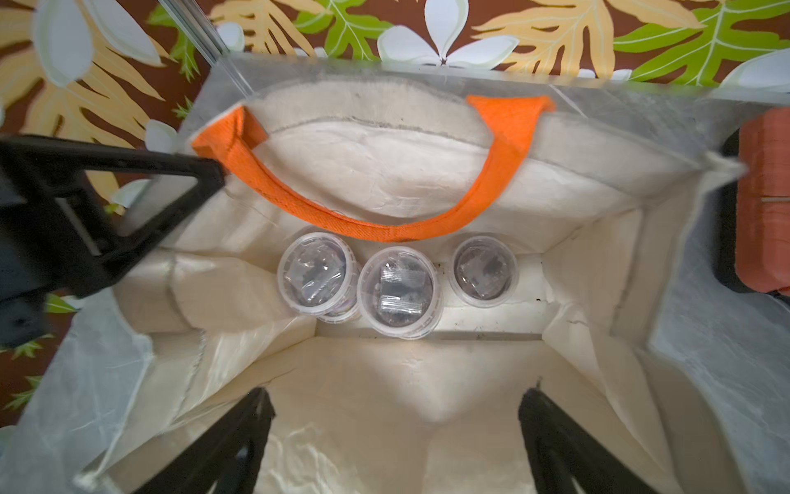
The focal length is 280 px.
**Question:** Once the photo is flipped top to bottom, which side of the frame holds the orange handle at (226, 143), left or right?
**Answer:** Left

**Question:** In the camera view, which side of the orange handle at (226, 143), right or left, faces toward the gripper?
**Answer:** Right

